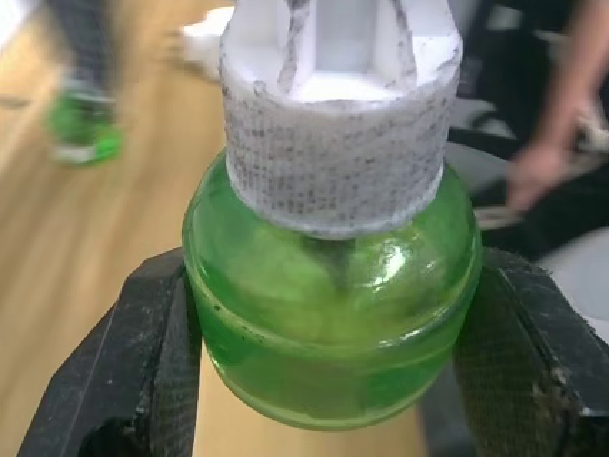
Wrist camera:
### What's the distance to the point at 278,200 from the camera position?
Estimated at 2.4in.

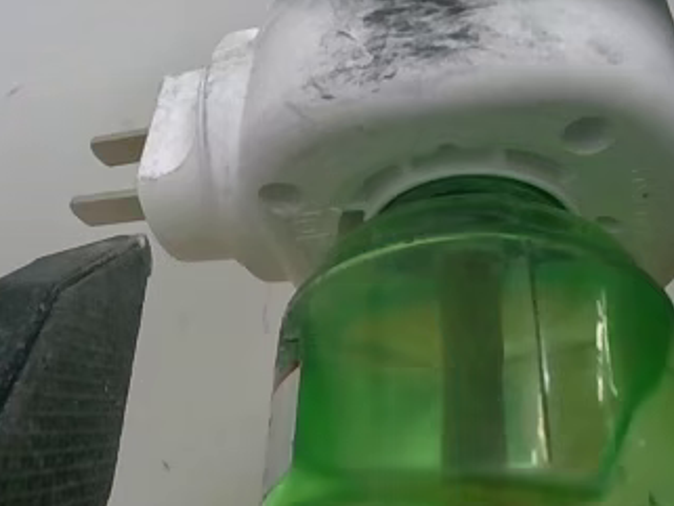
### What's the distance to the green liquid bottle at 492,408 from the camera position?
Estimated at 2.9in.

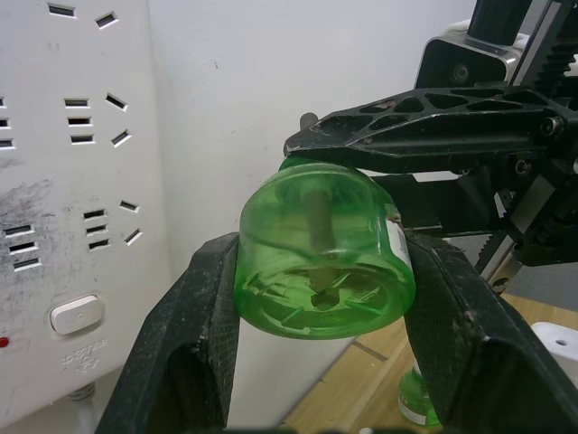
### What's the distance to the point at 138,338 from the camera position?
Estimated at 2.5in.

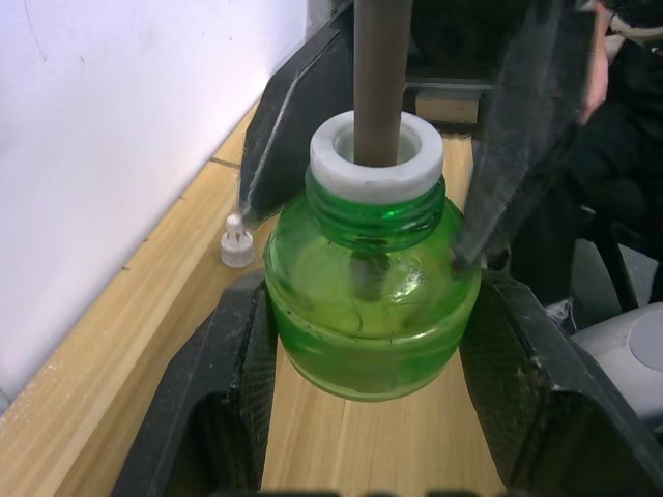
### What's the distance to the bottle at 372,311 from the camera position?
Estimated at 2.7in.

